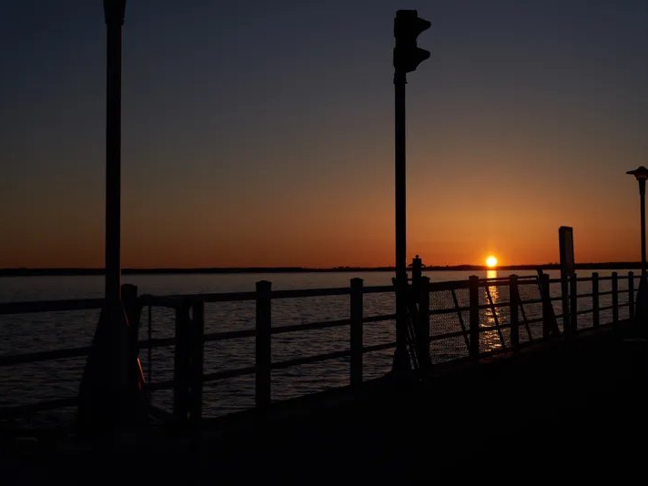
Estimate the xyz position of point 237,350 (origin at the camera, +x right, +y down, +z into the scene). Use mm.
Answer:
(-3998, 5015, 34099)

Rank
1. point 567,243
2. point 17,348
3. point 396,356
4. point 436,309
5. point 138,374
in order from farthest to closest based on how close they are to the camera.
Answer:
point 17,348
point 567,243
point 436,309
point 396,356
point 138,374

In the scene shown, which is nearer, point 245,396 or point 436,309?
point 436,309

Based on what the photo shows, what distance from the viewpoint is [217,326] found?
50.9m

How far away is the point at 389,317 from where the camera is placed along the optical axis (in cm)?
1018

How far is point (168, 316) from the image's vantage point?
71956mm

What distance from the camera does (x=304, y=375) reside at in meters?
24.5

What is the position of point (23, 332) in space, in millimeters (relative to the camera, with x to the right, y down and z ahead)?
(-21827, 6507, 53246)

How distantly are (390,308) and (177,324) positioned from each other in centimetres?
6965

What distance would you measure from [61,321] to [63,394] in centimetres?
4762

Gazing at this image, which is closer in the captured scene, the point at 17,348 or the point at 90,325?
the point at 17,348

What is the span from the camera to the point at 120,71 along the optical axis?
6979 millimetres

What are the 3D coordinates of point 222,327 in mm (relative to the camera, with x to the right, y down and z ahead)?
(-6901, 5727, 49883)

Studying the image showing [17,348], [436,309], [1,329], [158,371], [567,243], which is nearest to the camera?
[436,309]

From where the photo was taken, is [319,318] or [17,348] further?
[319,318]

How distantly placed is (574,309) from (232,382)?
10999 millimetres

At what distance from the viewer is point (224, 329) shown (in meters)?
47.8

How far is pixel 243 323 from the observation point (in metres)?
53.9

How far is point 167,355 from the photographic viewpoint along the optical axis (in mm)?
33884

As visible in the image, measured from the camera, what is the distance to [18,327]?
59812mm

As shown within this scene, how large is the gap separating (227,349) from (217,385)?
463 inches

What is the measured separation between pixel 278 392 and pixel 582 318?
39.2 metres

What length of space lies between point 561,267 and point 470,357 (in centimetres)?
690
